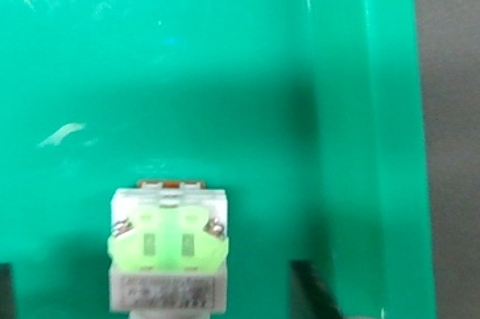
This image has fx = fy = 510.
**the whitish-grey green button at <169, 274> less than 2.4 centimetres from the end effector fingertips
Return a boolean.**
true

